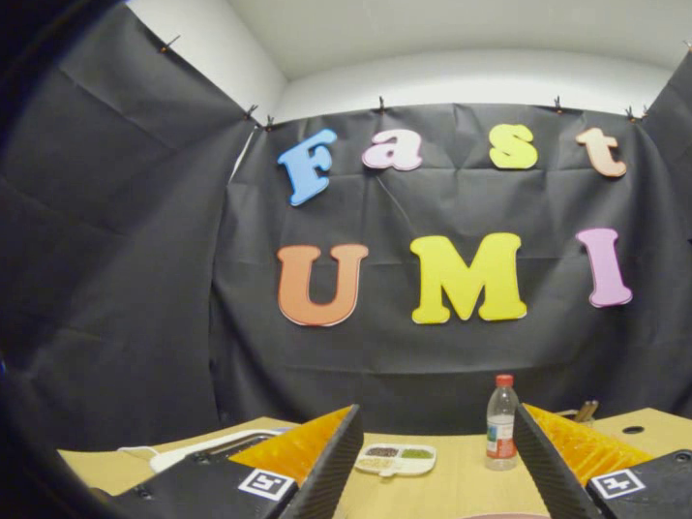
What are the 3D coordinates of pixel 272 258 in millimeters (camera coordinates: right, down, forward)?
(-267, -7, 1096)

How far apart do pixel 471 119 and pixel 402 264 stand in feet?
2.53

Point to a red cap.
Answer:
(505, 381)

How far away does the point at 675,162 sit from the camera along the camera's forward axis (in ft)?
2.05

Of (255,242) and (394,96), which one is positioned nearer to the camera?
(255,242)

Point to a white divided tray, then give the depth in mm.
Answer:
(395, 458), 508 mm

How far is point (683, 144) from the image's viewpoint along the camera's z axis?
0.55 m

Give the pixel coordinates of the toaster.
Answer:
[207,447]

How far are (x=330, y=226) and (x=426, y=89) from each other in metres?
1.14

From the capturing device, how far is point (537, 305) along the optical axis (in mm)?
804

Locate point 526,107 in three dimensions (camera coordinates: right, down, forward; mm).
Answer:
(723, -796, 1054)

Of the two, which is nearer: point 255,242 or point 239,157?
point 255,242

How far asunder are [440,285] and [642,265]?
727mm

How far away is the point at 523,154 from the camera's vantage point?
0.98 meters

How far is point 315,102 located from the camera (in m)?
1.77

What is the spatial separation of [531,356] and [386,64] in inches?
82.96

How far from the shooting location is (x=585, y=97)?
3.620 feet

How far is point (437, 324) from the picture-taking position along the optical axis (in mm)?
879

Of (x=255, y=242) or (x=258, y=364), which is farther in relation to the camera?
(x=255, y=242)

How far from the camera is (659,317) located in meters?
0.61
